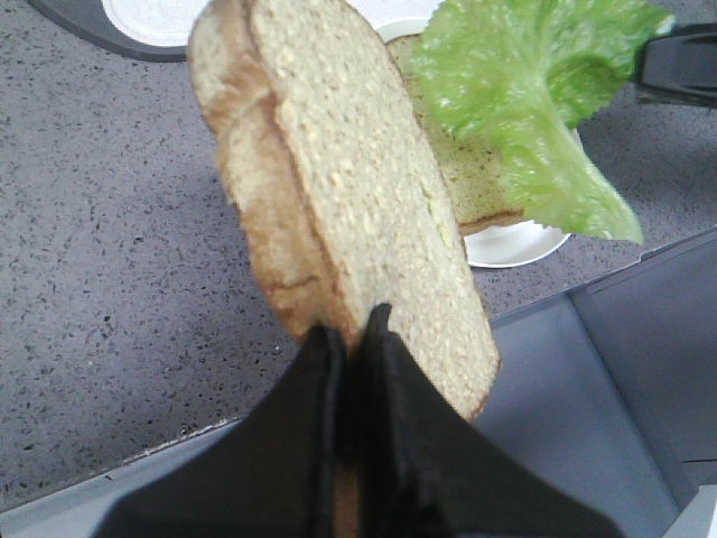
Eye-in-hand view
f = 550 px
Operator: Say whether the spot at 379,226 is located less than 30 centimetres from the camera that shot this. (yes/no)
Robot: Yes.
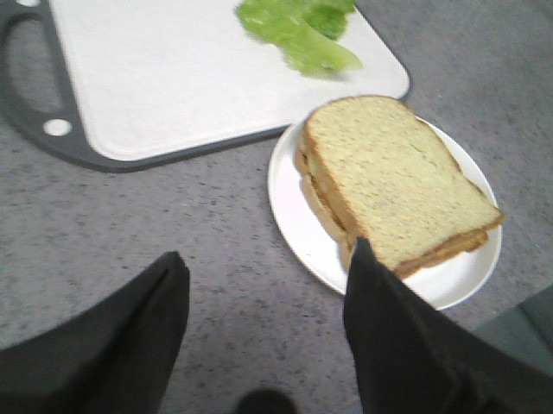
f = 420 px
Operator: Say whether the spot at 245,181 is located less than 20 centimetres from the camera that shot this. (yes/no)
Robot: No.
